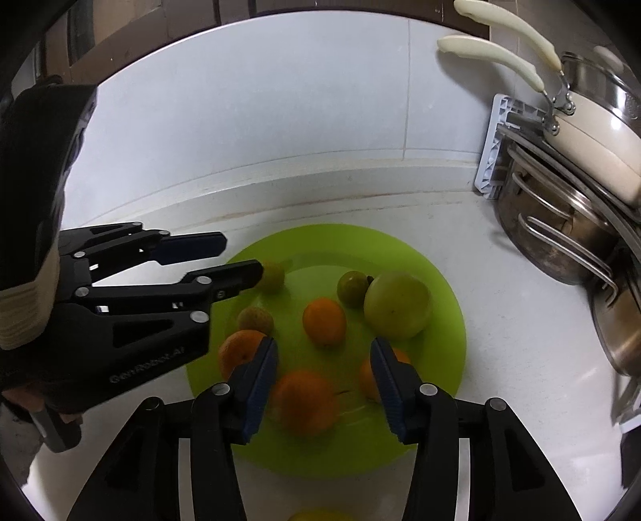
<question>need distance the green plate seen at <315, 254> to the orange seen at <323, 315></question>
<answer>Approx. 83 mm.</answer>
<question>To grasp the orange seen at <323, 315>, what opening width is needed?</question>
<answer>Approx. 31 mm.</answer>
<question>Work out how far the green plate seen at <315, 254> is from the camera's viewpoint.</question>
<answer>Approx. 238 mm.</answer>
